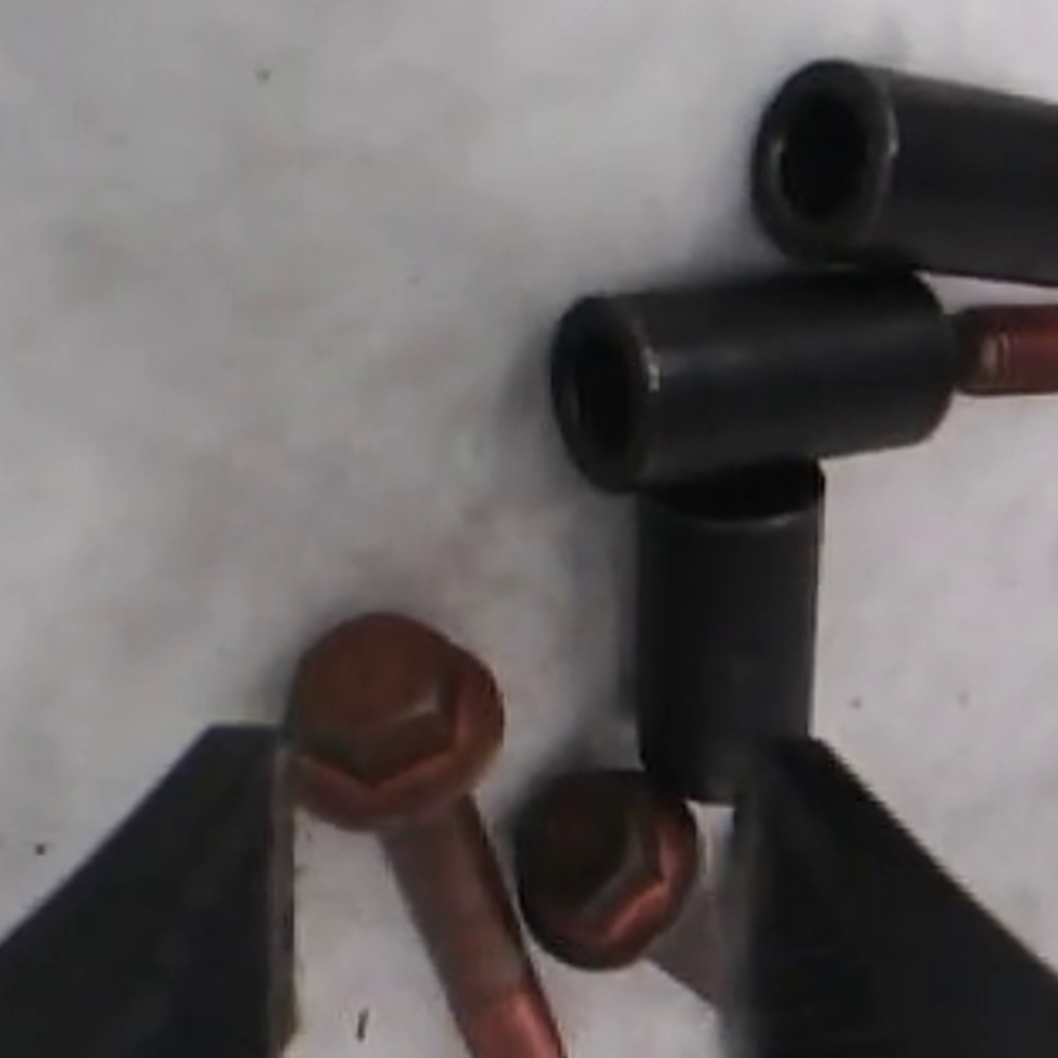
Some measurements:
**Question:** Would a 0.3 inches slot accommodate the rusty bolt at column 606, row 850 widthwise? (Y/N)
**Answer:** N

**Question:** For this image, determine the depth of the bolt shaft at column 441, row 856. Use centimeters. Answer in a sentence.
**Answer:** Measured from the camera, the bolt shaft at column 441, row 856 is 16 centimeters away.

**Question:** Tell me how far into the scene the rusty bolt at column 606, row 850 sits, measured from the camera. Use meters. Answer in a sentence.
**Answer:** The rusty bolt at column 606, row 850 appears at a camera distance of 0.16 meters.

